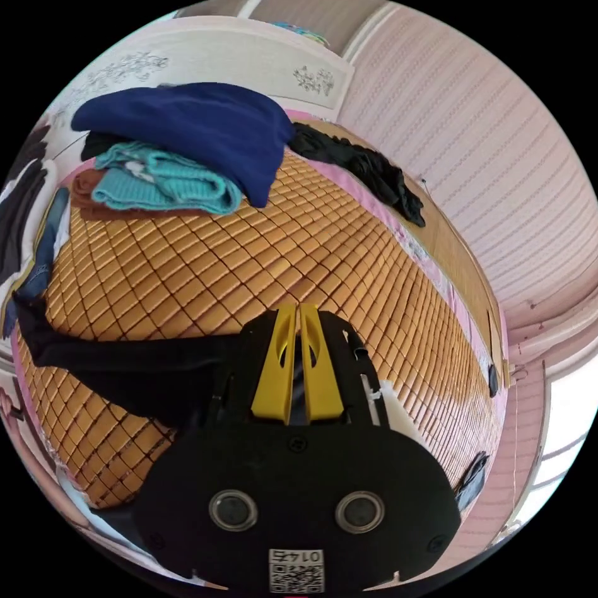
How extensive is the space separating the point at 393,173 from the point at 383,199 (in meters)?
0.110

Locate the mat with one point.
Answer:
(310, 248)

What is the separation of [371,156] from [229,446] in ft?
2.194

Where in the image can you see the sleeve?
(121,368)

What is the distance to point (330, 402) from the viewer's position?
59mm

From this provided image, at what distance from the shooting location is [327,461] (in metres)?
0.037

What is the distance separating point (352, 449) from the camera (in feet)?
0.130

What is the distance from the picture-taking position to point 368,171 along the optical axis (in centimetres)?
42.3

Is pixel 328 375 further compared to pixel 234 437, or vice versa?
pixel 328 375

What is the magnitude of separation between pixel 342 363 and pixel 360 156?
1.966 feet

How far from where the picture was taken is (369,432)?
0.044 m

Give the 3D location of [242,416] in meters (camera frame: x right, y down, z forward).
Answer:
(-0.020, 0.042, 0.053)

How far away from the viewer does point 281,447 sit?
0.134ft

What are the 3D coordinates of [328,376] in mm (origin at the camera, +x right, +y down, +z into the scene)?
(13, 32, 69)

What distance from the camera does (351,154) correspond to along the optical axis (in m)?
0.420

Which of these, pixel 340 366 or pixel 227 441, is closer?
pixel 227 441

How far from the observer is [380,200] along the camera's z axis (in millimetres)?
439

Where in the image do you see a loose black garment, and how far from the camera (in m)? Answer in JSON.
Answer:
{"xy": [366, 166], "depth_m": 0.420}

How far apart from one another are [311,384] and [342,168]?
591 millimetres
